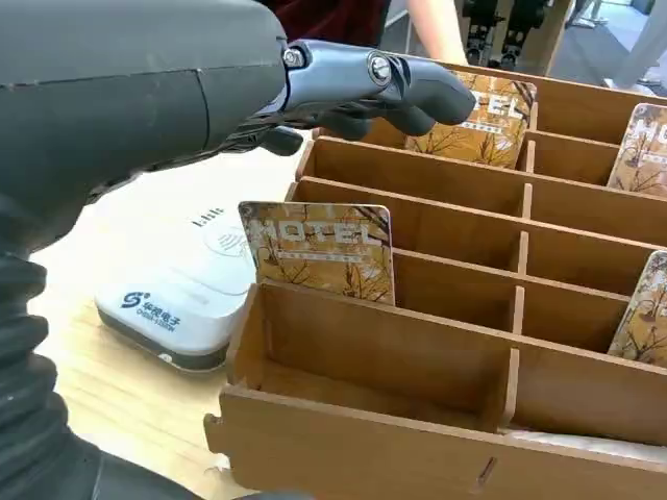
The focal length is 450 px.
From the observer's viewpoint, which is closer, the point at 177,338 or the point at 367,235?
the point at 367,235

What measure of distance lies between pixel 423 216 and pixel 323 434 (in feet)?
0.328

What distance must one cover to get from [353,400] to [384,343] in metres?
0.037

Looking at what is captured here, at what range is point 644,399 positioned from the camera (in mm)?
163

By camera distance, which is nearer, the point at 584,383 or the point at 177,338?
the point at 584,383

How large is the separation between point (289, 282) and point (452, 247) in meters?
0.077

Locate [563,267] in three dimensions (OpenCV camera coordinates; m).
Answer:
(0.102, 0.008, 0.192)

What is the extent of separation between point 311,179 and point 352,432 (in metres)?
0.108

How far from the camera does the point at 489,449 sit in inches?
5.55

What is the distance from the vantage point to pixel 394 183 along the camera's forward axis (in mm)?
217

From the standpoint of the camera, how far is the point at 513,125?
0.687 feet

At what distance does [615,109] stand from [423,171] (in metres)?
0.105

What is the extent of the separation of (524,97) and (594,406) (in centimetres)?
13.9

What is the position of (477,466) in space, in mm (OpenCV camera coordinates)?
(49, 73, 148)

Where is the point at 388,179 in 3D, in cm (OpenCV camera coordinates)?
(2.7, -3.4, 21.7)

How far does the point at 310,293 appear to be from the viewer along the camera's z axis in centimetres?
17.7

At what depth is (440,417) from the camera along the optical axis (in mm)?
195

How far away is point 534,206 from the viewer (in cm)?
20.3

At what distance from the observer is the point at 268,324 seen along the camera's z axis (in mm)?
195

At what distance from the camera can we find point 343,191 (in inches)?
7.89
